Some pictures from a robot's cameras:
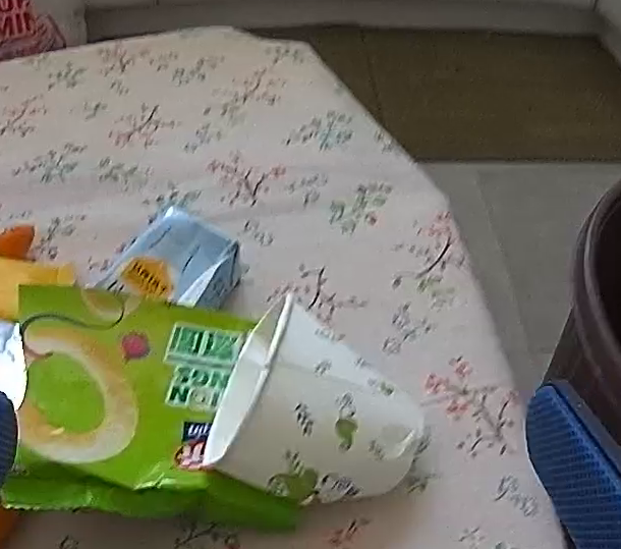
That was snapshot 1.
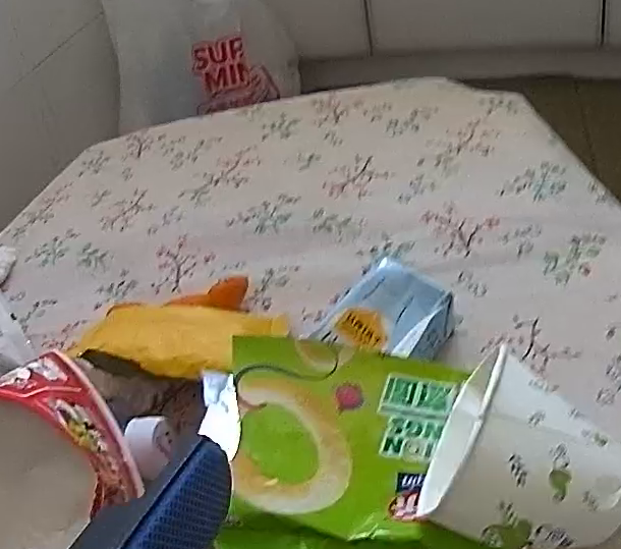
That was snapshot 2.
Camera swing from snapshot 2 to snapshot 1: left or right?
Right
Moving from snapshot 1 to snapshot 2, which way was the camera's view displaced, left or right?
Left
